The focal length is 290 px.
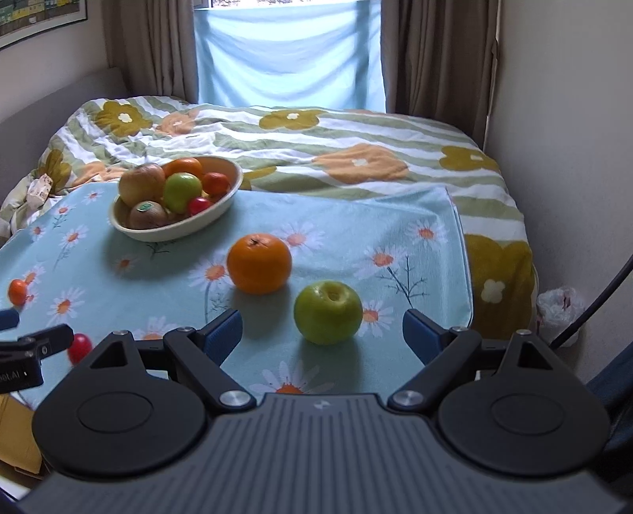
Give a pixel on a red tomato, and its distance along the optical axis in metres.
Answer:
(80,348), 0.190 metres

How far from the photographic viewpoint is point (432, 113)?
52.21 inches

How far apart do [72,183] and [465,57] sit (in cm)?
181.3

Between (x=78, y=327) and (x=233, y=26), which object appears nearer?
(x=78, y=327)

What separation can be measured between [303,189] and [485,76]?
1.07m

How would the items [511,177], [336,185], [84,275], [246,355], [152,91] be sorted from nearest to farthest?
[246,355] → [84,275] → [336,185] → [511,177] → [152,91]

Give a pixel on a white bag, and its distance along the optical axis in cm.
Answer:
[560, 307], 53.3 cm

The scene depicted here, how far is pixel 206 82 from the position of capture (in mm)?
1553

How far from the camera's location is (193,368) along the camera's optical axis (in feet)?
0.22

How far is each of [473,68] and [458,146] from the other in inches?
20.42

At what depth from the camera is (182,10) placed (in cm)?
112.6

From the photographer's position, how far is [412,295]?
0.887 feet

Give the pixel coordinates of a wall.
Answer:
(574, 158)

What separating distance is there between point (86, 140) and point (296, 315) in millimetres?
1404

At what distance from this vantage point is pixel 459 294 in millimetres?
252

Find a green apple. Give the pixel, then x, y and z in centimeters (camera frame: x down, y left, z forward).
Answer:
(327,312), at (5.0, -0.5, 20.9)

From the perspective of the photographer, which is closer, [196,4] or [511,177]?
[511,177]

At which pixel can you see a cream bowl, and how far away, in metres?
(222, 206), 0.338 metres

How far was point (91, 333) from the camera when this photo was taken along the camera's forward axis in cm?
22.8

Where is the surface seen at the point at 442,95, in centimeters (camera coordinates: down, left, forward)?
(-72.9, -59.8, 122.9)

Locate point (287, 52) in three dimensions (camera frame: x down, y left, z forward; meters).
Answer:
(-1.064, 0.180, 1.380)

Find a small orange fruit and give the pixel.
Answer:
[18,291]

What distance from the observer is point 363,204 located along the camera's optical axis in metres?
0.39
